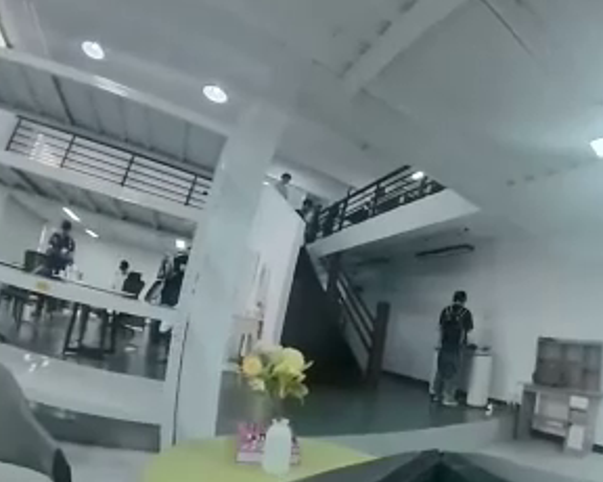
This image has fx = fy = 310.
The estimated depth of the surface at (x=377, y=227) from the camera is 5.18 metres.
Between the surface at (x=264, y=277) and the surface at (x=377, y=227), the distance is 1.94 metres.
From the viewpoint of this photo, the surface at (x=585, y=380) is 2.25 metres away.
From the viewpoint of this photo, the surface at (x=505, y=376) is 3.24 metres away.
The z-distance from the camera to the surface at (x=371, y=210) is 6.20 metres.
